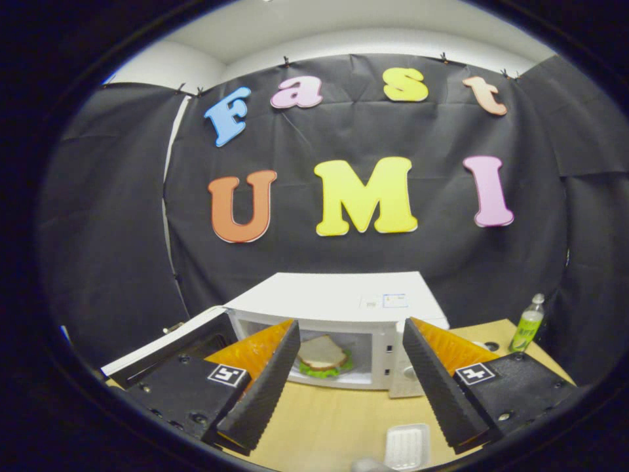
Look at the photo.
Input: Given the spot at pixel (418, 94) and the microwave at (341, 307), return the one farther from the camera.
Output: the spot at pixel (418, 94)
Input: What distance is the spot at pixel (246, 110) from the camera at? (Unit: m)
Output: roughly 0.769 m
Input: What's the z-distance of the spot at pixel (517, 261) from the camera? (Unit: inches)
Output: roughly 20.5 in
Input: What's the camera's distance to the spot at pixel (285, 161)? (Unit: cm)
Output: roughly 75.4 cm
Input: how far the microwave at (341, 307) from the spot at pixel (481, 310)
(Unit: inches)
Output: roughly 25.9 in
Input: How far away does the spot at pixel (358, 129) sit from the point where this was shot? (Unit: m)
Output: roughly 0.691 m
